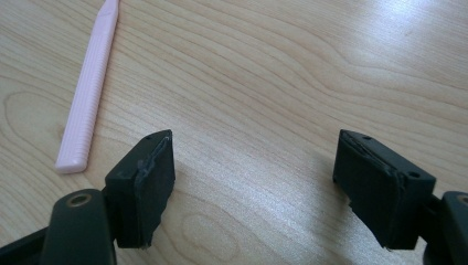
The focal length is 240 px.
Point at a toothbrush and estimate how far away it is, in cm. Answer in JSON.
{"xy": [72, 159], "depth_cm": 10.3}
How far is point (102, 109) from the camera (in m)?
0.125
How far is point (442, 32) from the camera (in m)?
0.153
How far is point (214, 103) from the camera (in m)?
0.127
